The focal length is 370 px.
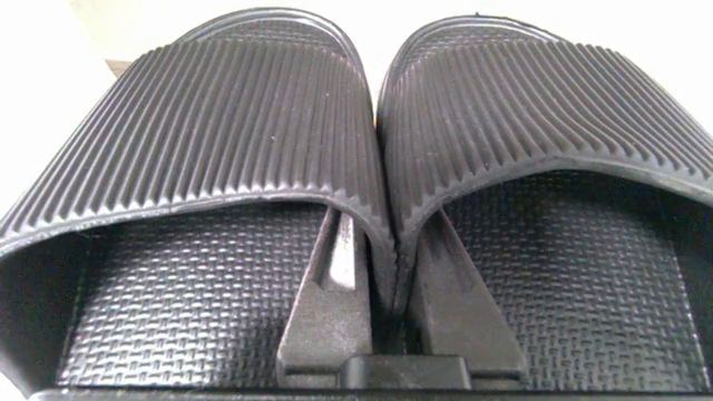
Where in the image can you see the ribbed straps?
(223, 133)

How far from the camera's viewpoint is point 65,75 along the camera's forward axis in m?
0.174

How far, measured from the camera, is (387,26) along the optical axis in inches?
10.98
